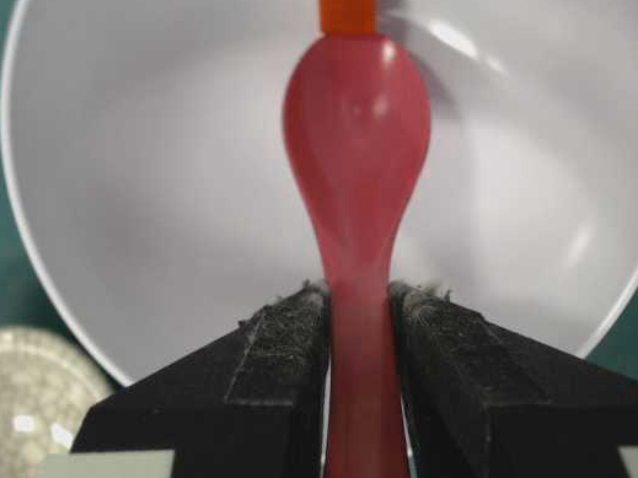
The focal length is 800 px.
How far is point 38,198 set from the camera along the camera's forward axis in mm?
190

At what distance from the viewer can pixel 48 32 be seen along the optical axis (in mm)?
187

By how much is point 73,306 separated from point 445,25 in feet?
0.414

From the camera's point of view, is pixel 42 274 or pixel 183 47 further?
pixel 183 47

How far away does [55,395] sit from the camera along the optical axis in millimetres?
258

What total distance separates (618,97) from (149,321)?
5.09 inches

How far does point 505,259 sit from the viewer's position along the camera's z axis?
222 millimetres

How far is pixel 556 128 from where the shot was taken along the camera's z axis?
213 millimetres

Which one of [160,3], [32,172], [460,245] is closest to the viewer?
[32,172]

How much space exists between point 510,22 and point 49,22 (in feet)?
0.384

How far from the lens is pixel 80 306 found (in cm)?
19.3

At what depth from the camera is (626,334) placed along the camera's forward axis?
25.8 cm

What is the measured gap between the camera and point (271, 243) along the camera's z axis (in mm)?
237

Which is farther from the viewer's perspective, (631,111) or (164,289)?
(164,289)

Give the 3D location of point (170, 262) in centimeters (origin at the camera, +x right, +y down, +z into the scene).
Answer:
(-4.1, 0.6, 22.0)

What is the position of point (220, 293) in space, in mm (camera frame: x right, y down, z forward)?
(-28, 15, 225)

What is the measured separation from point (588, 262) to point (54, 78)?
0.449ft

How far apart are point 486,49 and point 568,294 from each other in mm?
73

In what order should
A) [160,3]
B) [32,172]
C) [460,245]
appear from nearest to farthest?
[32,172] < [160,3] < [460,245]

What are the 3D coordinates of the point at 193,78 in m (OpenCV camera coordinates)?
(-0.035, -0.045, 0.225)

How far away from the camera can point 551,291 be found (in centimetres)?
20.4

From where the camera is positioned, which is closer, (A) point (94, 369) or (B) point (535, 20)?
(B) point (535, 20)

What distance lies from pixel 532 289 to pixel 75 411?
15.0cm
